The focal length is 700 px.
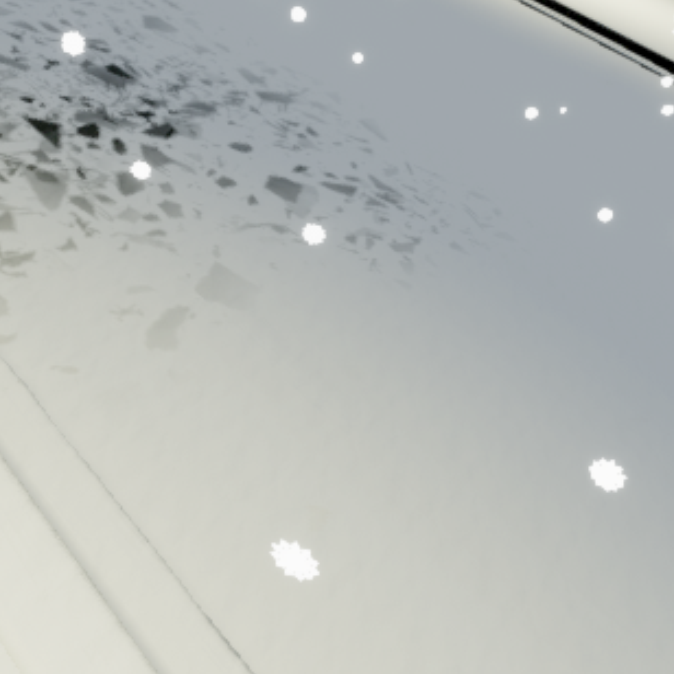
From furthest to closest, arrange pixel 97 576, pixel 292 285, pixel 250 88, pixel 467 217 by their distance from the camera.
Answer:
pixel 250 88, pixel 467 217, pixel 292 285, pixel 97 576

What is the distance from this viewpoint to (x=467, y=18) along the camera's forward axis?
1302 centimetres

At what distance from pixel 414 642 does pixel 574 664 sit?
0.85 meters

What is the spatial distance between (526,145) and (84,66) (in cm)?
533

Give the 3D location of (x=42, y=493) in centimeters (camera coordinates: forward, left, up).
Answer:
(308, 135, -71)

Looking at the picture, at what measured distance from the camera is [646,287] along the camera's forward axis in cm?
702

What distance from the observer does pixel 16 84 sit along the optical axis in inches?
231

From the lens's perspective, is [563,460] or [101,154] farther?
[101,154]

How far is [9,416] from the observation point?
3311 mm

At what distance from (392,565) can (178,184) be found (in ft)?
11.4

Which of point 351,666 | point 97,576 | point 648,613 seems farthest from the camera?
point 648,613

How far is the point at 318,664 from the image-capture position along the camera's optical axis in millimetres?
3069

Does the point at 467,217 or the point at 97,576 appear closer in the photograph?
the point at 97,576

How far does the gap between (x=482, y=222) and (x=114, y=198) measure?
3.54 m

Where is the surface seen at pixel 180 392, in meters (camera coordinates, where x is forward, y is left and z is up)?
(3.93, 0.91, -0.32)

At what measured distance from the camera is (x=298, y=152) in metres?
6.71

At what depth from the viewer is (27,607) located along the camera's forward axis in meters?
2.49

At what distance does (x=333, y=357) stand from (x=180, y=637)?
2.19 meters

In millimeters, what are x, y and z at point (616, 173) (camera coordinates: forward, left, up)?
(9253, -3498, 2077)

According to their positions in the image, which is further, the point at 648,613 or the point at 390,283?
the point at 390,283

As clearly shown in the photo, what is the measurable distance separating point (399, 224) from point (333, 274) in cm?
124

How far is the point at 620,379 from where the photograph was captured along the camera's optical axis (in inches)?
222

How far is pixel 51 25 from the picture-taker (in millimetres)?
7015
